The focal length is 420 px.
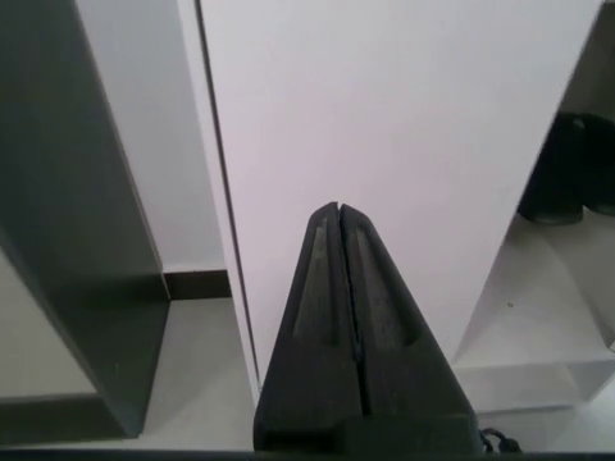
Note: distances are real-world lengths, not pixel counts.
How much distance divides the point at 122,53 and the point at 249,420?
437 mm

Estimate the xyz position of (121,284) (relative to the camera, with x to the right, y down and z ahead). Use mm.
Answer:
(-208, 61, 455)

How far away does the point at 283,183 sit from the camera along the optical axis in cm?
26.5

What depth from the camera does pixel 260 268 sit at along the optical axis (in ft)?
1.02

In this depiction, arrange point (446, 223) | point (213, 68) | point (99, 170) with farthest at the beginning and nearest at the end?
point (99, 170), point (446, 223), point (213, 68)

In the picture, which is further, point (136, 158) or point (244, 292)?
point (136, 158)

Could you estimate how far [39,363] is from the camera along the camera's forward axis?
369mm

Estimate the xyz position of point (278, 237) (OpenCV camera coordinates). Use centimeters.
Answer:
(-2.1, 0.5, 29.3)

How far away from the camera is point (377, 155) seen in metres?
0.26

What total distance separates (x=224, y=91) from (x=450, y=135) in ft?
0.44

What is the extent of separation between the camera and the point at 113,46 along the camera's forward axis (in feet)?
1.33

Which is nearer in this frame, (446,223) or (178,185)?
(446,223)

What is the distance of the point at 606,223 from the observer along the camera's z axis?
452 mm

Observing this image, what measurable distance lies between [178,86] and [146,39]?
0.05 meters

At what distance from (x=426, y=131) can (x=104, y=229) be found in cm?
33.5

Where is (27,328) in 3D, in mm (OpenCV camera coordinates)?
(-233, 82, 338)

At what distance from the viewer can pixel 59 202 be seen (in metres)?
0.34

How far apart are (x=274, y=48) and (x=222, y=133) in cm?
5.7

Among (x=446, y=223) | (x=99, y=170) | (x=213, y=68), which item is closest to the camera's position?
(x=213, y=68)

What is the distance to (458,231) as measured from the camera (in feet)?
0.99

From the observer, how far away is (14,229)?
28.5 centimetres

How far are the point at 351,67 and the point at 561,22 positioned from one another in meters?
0.11

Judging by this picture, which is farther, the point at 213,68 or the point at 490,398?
the point at 490,398
